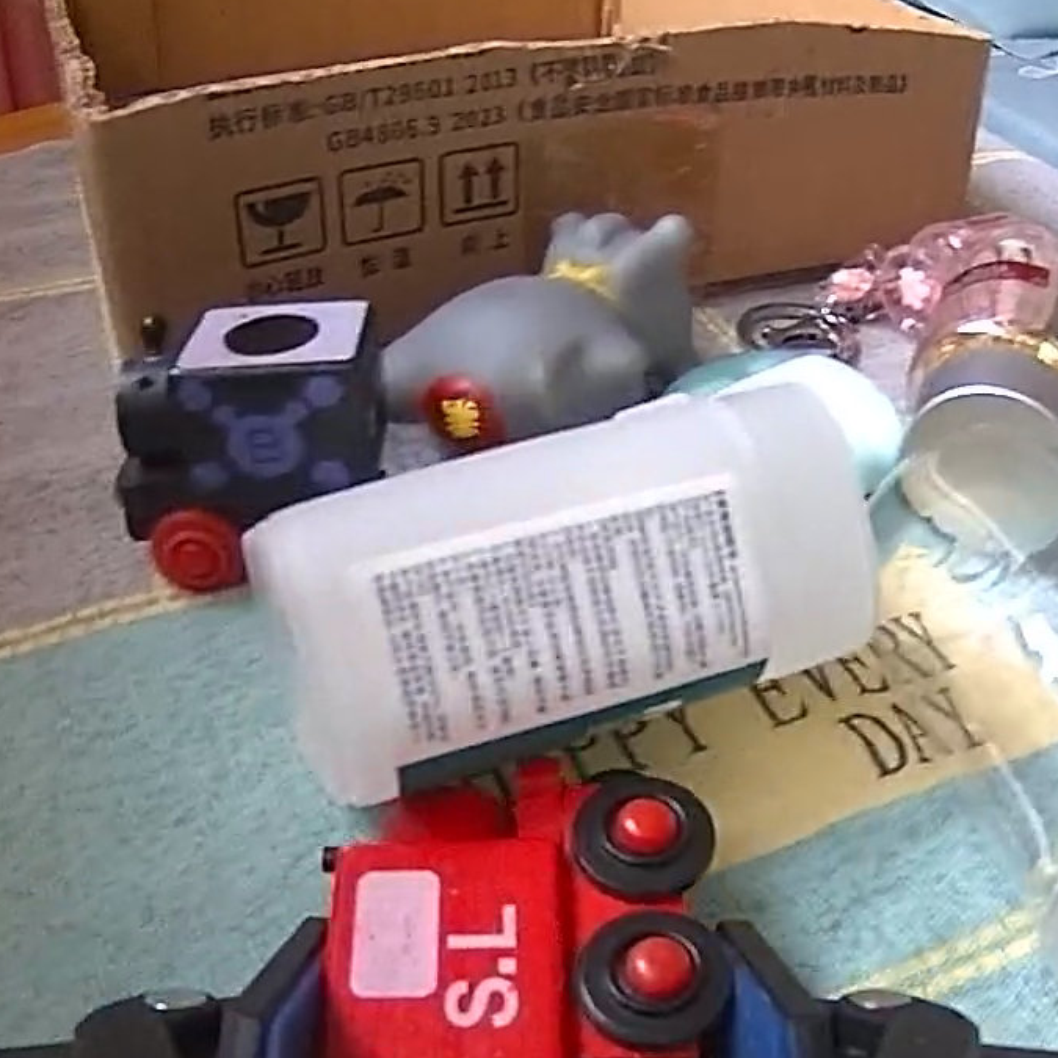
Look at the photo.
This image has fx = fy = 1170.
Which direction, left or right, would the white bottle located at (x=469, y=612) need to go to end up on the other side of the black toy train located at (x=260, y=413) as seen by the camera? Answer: Left.
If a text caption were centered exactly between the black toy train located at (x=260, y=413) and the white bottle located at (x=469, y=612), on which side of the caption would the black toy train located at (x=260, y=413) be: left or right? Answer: Left.
